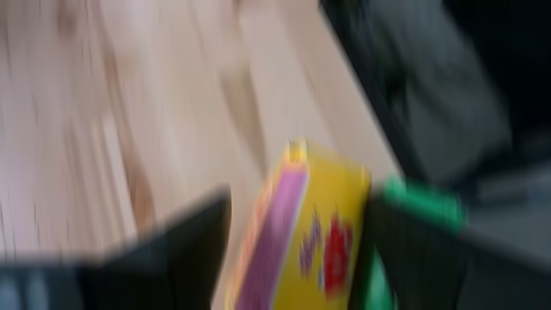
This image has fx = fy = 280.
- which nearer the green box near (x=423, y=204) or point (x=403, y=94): The green box near (x=423, y=204).
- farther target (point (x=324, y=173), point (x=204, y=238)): Point (x=324, y=173).
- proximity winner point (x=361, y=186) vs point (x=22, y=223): Point (x=361, y=186).
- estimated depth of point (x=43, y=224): 20.3 cm.
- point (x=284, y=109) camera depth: 26.6 cm.
